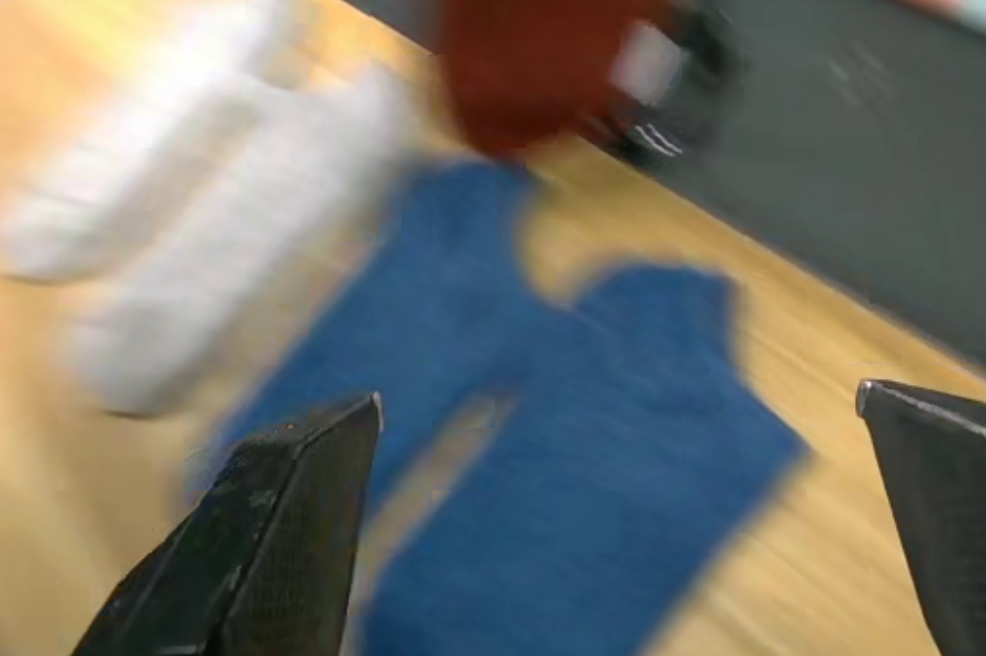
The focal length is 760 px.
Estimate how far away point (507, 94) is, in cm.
28.2
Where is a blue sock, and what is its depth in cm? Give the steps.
Location: (507, 621)
Edges: (478, 459), (671, 608)
Span in pixels = sqrt((671 - 478)^2 + (608 - 459)^2) = 244 px
True span: about 7.5 cm
Depth = focal length * true span / span in pixels = 760 * 7.5 / 244 = 23.4 cm
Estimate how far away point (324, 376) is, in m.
0.28
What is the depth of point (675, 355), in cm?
24.5
